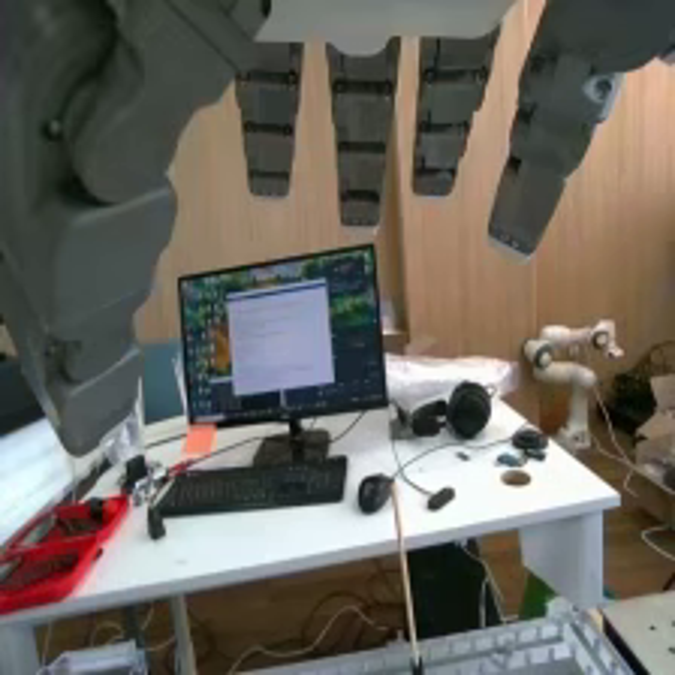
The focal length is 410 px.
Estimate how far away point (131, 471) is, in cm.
107.5
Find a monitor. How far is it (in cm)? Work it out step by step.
Location: (284, 339)
Edges: (183, 360), (382, 345)
Size in the image = √((382 − 183)² + (360 − 345)²) = 200 px
True size ≈ 53.3 cm
Distance = focal length × true size / size in the image = 410 × 53.3 / 200 = 109.3 cm
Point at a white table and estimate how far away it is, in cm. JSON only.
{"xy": [272, 540], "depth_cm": 79.5}
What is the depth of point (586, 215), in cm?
261.6
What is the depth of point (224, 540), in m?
0.817
